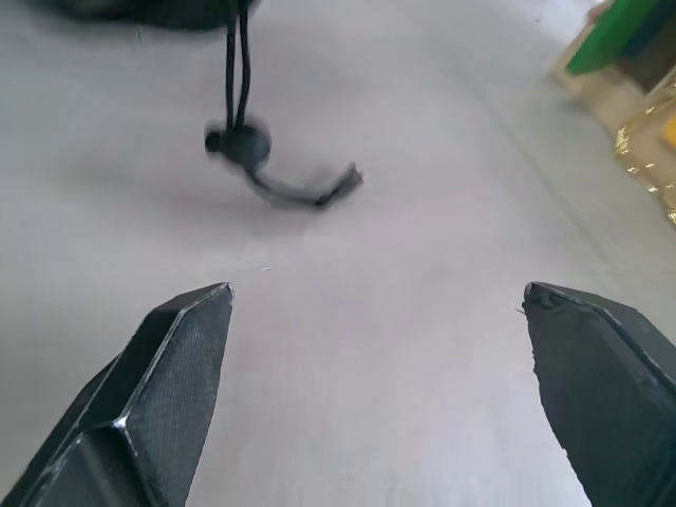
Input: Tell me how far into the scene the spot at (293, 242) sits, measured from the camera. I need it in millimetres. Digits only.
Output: 157
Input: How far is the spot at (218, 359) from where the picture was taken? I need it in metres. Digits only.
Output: 0.091
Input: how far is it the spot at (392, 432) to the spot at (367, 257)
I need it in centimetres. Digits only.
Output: 6.5
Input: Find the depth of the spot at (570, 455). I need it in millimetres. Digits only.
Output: 78
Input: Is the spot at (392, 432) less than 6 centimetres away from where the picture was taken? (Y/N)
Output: N
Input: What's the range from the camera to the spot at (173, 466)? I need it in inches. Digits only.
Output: 2.7
